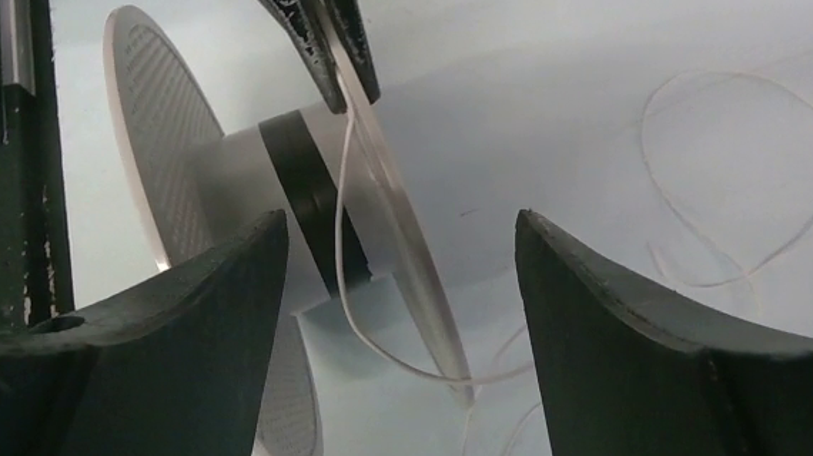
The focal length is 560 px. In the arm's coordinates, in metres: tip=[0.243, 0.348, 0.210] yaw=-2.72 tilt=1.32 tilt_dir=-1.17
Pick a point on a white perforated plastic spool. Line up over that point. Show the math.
White perforated plastic spool: pixel (164, 120)
Where the gripper would land: (384, 326)
Offset right in the image: about -0.079 m
Offset up in the image: about 0.045 m
Image right, in the arm's axes = (cos(yaw), sin(yaw)) = (cos(-2.72), sin(-2.72)) = (-0.912, -0.409)
Image up, in the arm's axes = (-sin(yaw), cos(yaw)) = (0.409, -0.912)
Move = offset right * image right + offset up * image up = -0.079 * (-0.912, -0.409) + 0.045 * (0.409, -0.912) = (0.090, -0.009) m
Target = tip + move = (0.243, 0.348) + (0.090, -0.009) = (0.333, 0.339) m
Length of the move = sqrt(0.090^2 + (-0.009)^2) = 0.090 m
Lined up to begin with (within 0.02 m)? 0.090 >= 0.02, so no
